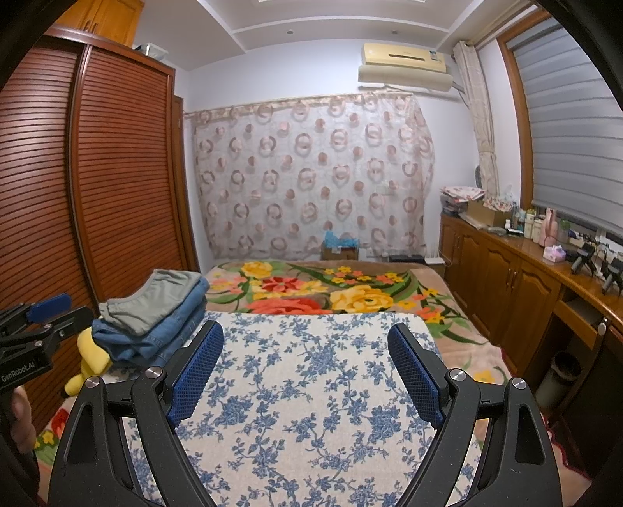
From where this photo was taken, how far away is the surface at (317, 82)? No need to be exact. ~1.7 m
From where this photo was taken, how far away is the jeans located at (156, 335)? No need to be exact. ~0.4 m
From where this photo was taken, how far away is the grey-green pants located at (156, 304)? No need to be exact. ~0.4 m
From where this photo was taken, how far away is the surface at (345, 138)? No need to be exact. ~1.9 m
